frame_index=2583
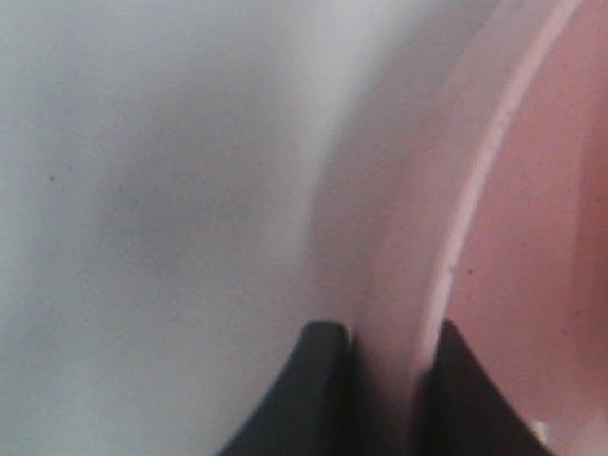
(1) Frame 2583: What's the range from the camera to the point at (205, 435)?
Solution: 16.5cm
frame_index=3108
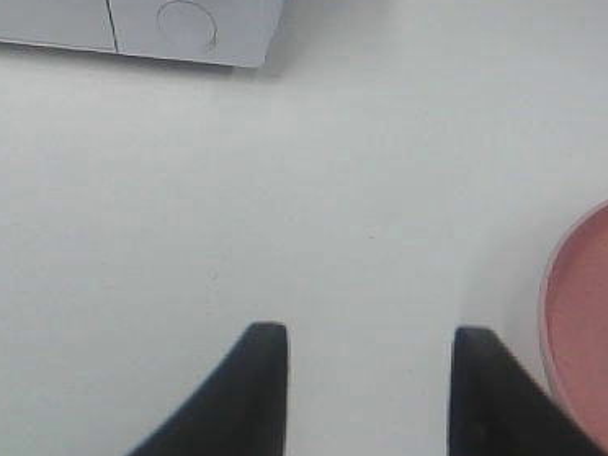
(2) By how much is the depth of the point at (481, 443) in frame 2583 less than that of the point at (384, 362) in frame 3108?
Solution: 30.1cm
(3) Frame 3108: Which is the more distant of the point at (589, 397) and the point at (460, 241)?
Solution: The point at (460, 241)
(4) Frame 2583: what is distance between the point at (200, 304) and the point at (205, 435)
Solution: 2.5cm
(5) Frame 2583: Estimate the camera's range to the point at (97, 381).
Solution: 15.4cm
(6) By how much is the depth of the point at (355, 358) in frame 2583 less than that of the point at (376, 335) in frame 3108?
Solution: 27.8cm
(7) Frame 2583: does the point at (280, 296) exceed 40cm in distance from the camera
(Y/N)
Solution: N
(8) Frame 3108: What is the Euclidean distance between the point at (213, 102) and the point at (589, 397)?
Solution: 41.7cm
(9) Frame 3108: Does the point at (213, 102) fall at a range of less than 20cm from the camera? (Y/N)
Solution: N
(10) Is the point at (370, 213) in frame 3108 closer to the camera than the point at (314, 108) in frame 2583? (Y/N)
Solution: N
